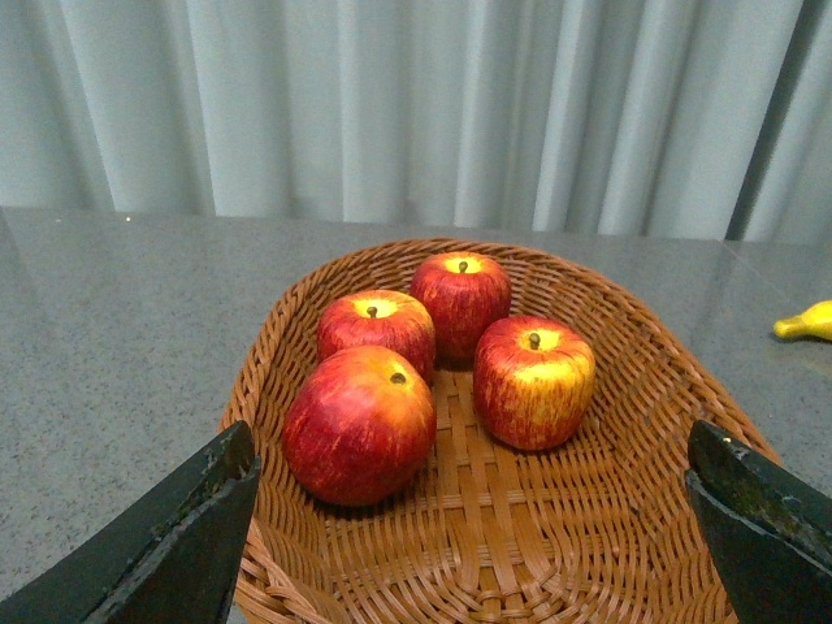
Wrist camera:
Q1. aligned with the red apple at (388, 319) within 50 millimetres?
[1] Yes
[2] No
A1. [2]

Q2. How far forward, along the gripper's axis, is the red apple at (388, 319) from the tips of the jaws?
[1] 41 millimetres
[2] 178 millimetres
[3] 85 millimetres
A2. [2]

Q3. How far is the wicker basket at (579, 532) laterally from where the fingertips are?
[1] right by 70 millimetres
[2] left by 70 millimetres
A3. [1]

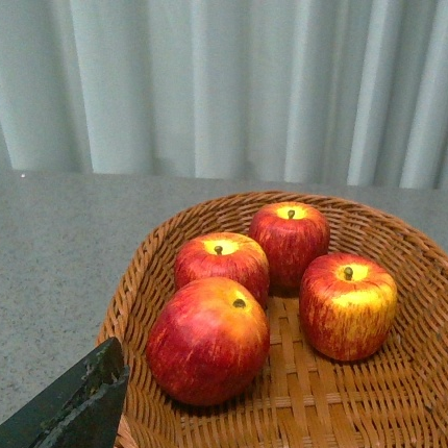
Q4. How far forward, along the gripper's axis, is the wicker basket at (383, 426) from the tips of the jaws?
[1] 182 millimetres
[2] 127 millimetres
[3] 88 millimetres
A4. [3]

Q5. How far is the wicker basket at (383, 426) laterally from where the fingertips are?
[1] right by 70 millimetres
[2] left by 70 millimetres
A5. [1]

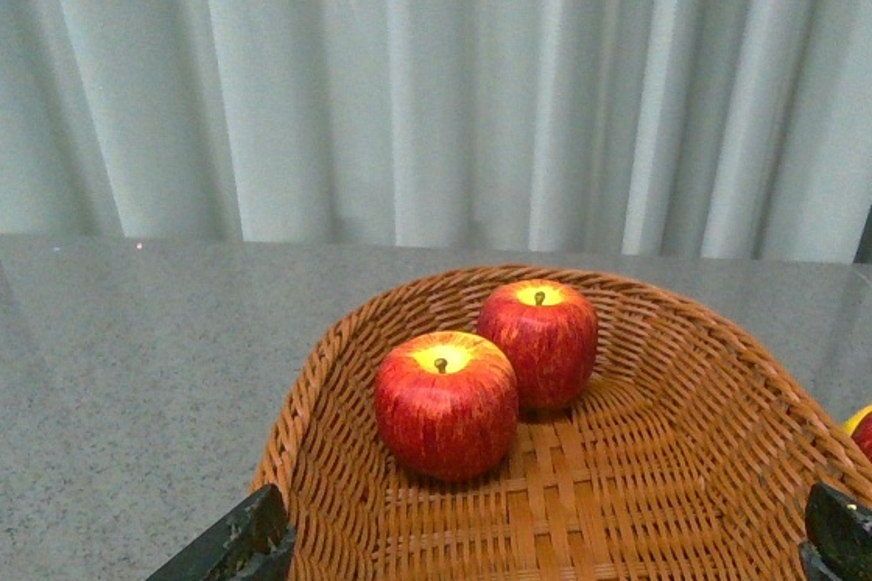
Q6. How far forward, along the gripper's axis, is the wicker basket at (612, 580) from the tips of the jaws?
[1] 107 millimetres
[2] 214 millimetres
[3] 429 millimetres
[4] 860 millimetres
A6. [1]

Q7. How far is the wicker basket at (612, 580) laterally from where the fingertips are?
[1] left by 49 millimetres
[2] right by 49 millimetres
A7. [2]

